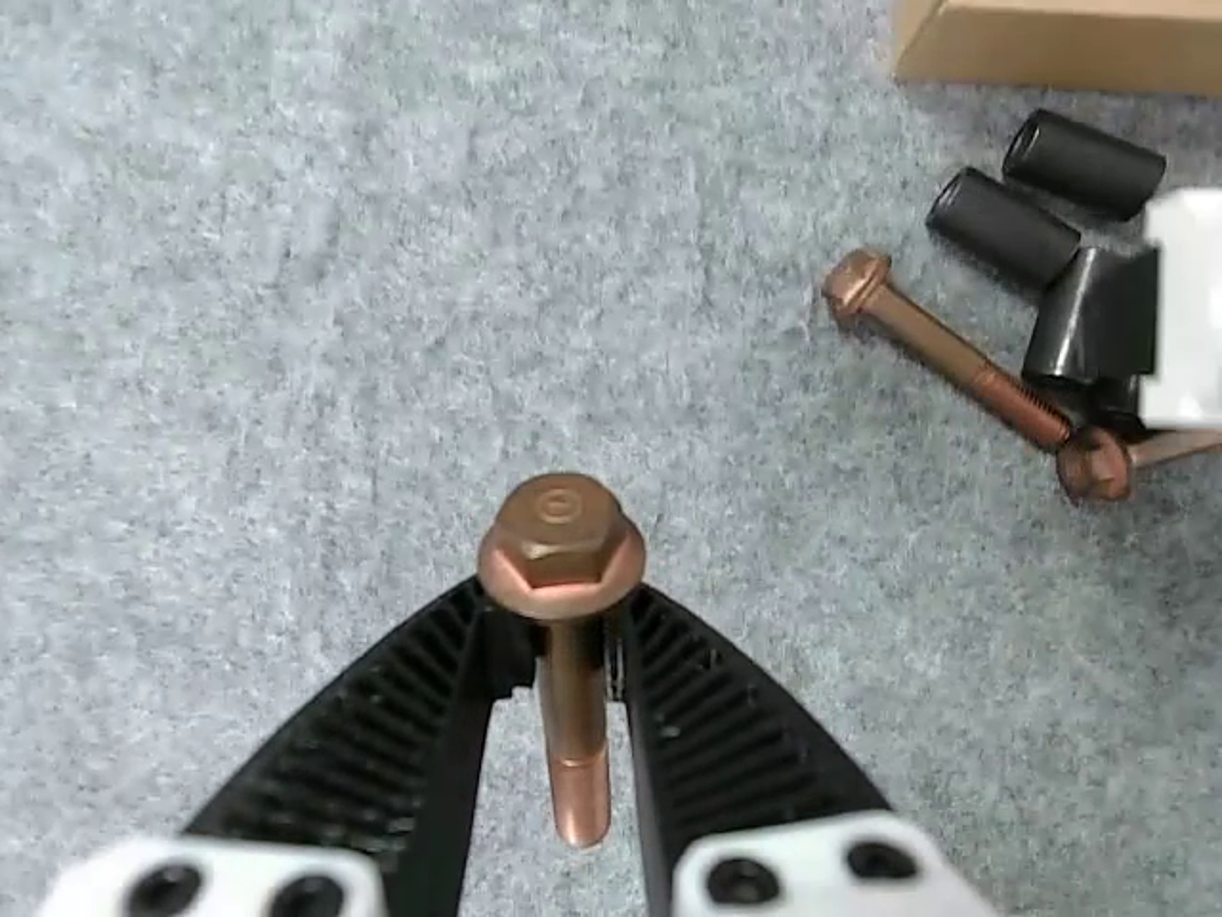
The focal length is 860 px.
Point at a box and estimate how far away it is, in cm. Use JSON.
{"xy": [1127, 46], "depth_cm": 21.0}
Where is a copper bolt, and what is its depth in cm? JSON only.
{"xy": [860, 287], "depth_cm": 21.8}
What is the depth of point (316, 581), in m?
0.241
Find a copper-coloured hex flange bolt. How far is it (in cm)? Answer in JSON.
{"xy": [562, 553], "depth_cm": 11.2}
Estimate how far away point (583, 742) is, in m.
0.140
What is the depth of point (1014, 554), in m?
0.227
